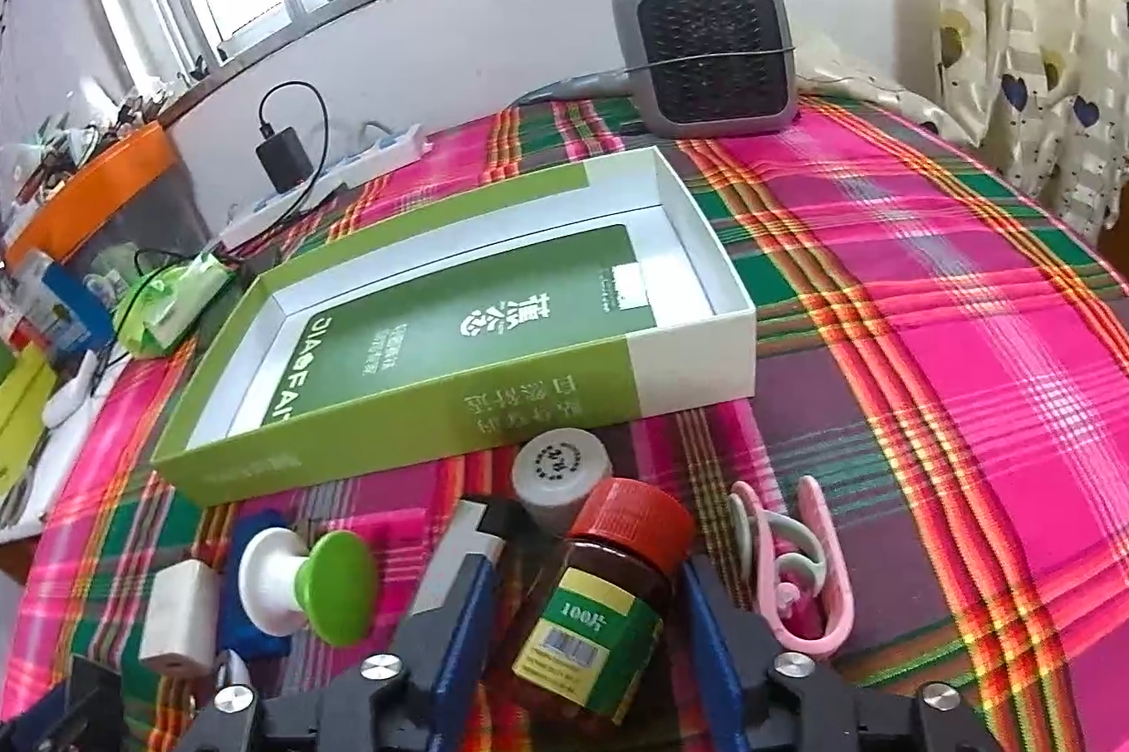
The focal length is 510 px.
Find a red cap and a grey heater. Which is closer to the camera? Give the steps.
Red cap: at (633, 514), depth ≈ 11.0 cm
Grey heater: at (707, 41), depth ≈ 24.5 cm
Depths: 11.0 < 24.5
Answer: red cap
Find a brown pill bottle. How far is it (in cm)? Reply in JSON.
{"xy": [573, 656], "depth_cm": 9.6}
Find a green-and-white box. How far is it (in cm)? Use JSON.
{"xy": [522, 308], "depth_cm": 21.0}
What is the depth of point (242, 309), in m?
0.231
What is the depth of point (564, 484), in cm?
13.1
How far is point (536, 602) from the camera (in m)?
0.104
